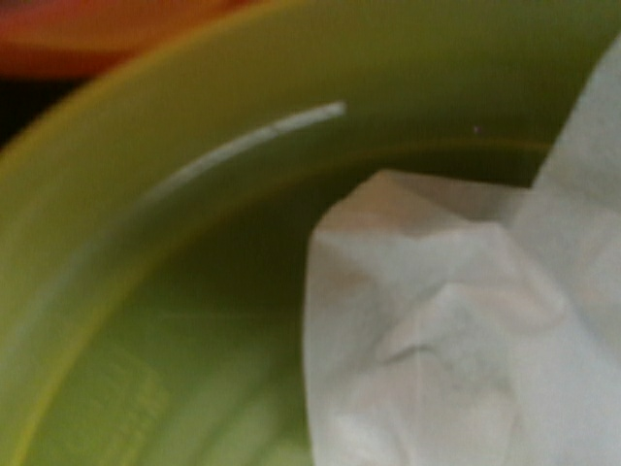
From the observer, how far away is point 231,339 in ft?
0.293

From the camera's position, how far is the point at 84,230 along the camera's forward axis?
0.289ft

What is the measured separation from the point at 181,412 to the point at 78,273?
26 millimetres

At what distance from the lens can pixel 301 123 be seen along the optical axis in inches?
3.50

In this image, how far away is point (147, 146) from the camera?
8.6cm

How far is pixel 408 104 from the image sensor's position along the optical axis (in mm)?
89

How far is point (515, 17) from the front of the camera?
88mm

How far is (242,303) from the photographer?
8.9 cm

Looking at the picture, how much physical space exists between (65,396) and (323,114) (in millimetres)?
58

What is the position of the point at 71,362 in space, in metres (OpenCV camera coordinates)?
(-0.036, 0.019, 0.090)

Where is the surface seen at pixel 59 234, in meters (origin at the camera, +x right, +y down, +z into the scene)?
(-0.037, 0.000, 0.087)

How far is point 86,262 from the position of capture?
0.090 meters

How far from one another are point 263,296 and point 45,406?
37 mm

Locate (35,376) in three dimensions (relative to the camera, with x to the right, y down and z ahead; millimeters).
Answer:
(-42, 21, 90)

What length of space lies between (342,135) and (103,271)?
0.136 ft

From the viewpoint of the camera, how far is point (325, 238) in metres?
0.088
